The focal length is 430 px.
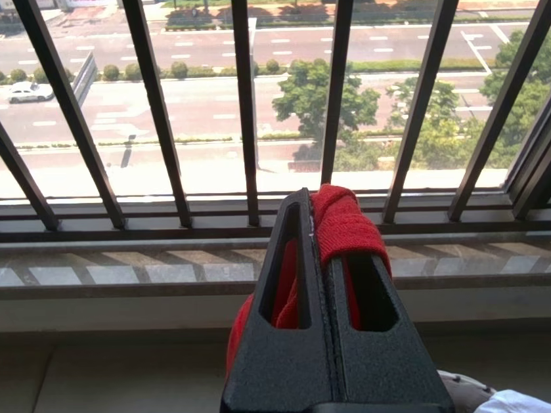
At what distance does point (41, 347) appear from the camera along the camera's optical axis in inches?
40.06

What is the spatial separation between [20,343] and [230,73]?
2.751ft

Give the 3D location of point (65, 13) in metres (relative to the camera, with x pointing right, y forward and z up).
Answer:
(-0.282, 0.578, 0.258)

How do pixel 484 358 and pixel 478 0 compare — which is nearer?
pixel 478 0

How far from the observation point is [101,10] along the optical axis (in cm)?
57.5

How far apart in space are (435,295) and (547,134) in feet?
1.225

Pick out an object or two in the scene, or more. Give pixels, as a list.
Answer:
- garment (343, 224)

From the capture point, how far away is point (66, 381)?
962mm

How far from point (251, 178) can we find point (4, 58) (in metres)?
0.409

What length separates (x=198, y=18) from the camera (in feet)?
1.918

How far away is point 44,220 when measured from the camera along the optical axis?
0.804 metres

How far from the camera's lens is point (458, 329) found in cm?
100.4

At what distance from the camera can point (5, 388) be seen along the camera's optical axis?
3.129 ft

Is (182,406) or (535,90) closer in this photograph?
(535,90)

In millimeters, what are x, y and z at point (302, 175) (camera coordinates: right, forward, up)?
(51, 815, 57)

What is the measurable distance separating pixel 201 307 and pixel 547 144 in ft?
2.427

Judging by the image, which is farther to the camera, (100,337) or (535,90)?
(100,337)

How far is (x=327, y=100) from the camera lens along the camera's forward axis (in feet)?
2.112
